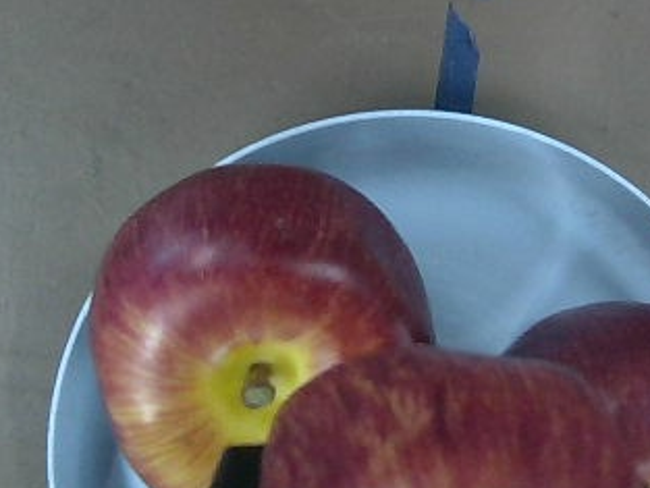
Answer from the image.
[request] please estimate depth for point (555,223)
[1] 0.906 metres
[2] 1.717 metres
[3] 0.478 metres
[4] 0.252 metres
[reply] [4]
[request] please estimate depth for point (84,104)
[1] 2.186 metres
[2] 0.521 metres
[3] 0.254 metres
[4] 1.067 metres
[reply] [3]
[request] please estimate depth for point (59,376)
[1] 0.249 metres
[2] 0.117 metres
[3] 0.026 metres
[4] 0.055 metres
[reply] [1]
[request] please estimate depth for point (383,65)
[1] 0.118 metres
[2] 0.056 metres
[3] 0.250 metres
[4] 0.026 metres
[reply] [3]
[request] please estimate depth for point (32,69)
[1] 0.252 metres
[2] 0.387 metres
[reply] [1]
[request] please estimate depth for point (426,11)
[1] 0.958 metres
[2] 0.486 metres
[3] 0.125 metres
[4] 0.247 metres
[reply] [4]
